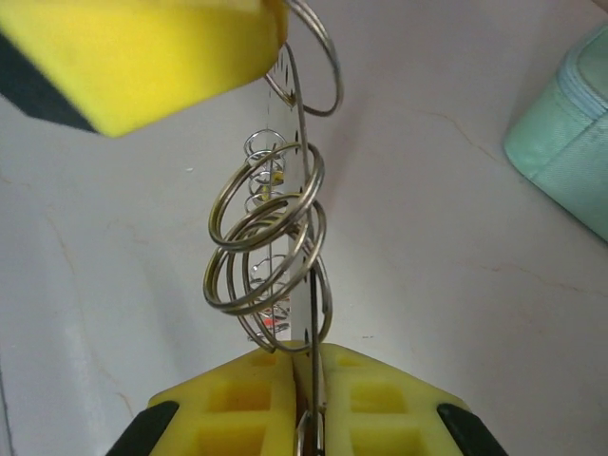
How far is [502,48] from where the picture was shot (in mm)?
414

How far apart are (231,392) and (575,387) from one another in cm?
28.8

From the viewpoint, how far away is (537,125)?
0.998 feet

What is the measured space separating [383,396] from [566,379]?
26.4cm

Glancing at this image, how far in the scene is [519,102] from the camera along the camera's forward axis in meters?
0.378

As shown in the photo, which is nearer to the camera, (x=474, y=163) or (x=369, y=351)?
(x=369, y=351)

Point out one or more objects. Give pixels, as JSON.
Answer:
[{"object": "keyring", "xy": [267, 249]}]

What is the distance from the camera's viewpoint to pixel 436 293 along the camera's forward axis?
282 millimetres

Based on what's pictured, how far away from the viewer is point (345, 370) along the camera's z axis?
7.5 cm

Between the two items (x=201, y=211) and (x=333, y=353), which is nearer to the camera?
(x=333, y=353)

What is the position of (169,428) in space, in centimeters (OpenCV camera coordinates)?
(-2.0, 3.1, 5.7)

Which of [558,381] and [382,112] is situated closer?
[558,381]

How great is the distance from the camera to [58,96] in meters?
0.061

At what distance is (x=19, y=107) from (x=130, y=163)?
0.257 metres

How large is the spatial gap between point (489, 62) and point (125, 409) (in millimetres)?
464

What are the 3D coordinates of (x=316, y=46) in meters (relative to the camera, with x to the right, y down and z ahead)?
(0.016, -0.193, 0.394)

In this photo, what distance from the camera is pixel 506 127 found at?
36.1cm

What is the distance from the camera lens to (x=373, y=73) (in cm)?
38.2
